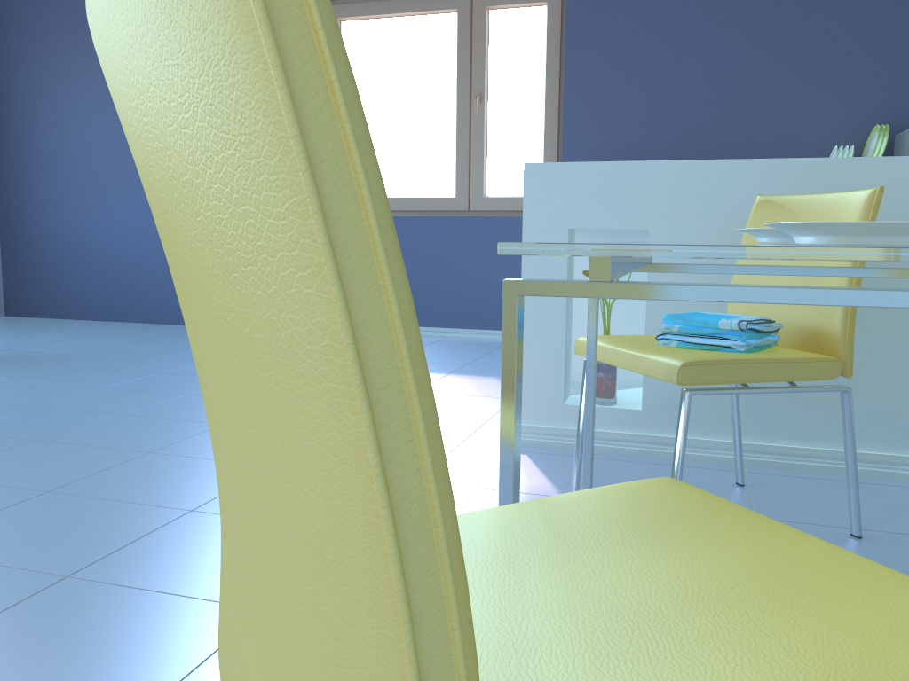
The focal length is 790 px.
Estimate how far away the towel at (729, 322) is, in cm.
161.8
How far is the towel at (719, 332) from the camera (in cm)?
162.1
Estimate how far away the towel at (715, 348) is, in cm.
162.7
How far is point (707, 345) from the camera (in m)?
1.607
